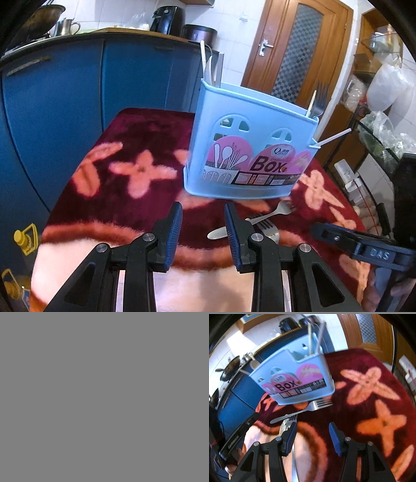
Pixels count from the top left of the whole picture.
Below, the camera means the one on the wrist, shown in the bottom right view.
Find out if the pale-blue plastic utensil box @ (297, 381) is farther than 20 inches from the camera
no
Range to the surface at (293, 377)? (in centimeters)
14.9 centimeters.
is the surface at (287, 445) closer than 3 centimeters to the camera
no
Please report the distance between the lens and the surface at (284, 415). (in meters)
Depth: 0.196 meters.
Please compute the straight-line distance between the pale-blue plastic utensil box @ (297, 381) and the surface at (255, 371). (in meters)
Looks like 0.109 meters.
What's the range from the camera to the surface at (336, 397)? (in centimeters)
The depth is 17.6 centimeters.
